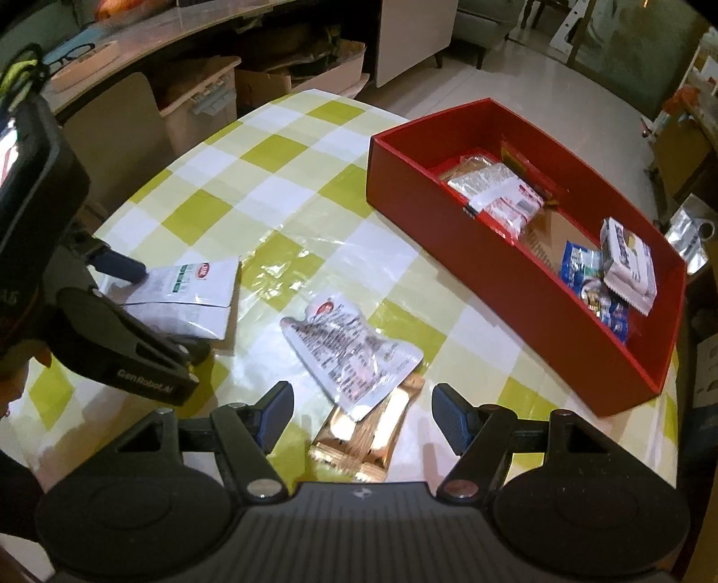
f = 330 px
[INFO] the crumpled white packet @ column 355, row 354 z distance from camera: 0.21 meters
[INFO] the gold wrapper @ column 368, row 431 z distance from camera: 0.20 meters
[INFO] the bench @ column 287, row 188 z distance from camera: 0.30 meters
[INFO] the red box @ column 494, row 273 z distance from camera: 0.22 meters
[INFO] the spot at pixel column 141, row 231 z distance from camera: 0.27 meters
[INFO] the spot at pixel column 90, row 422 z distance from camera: 0.19 meters
